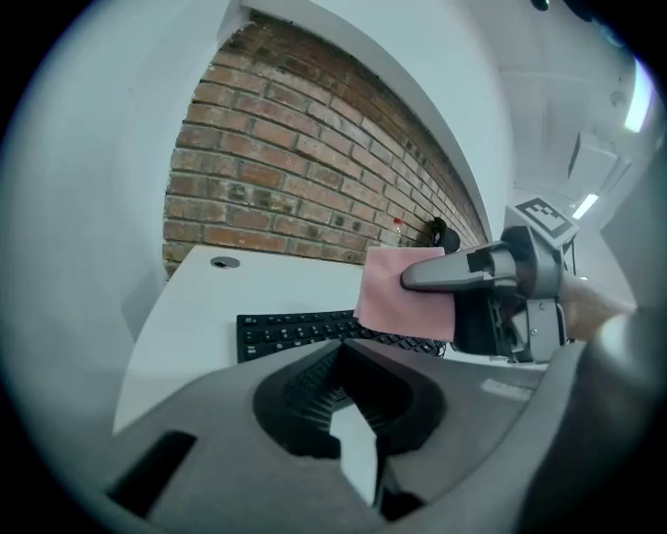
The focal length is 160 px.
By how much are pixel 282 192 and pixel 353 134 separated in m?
0.30

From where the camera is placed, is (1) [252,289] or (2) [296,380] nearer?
(2) [296,380]

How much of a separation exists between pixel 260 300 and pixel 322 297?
12.6cm

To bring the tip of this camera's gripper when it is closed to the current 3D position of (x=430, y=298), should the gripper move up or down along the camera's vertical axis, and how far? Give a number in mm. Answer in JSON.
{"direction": "up", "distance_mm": 19}

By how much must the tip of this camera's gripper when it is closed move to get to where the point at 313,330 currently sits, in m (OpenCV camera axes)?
(-0.039, 0.028, 0.073)

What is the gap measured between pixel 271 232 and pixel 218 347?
349mm

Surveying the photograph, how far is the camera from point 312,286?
35.5cm

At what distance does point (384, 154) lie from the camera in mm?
508

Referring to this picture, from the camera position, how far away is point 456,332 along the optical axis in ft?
0.43

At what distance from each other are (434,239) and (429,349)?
0.76 m

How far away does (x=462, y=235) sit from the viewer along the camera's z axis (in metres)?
1.21

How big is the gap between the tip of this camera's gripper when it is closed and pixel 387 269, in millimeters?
89

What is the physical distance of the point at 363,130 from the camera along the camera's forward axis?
432 mm

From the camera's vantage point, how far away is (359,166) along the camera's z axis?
1.582 feet

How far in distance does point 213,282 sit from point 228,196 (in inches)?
9.11

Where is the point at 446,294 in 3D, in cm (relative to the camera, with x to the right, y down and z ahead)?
(10.7, 3.0, 13.6)

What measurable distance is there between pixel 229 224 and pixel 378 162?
534mm

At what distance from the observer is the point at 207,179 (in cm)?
29.0

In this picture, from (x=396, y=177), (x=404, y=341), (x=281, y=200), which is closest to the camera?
(x=404, y=341)

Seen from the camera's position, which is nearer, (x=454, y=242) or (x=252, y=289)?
(x=252, y=289)

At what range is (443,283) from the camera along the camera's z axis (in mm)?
125

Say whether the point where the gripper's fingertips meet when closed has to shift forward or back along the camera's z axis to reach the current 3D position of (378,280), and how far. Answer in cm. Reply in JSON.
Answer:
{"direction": "forward", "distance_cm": 5.8}

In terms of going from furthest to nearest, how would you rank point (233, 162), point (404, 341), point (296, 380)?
1. point (233, 162)
2. point (404, 341)
3. point (296, 380)

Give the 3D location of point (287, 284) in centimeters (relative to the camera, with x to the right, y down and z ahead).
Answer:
(-10.9, 4.3, 32.4)

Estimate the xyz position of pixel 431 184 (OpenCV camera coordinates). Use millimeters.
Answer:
(498, -427, 714)

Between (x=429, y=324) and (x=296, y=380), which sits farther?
(x=429, y=324)

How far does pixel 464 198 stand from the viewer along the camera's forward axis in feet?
3.26
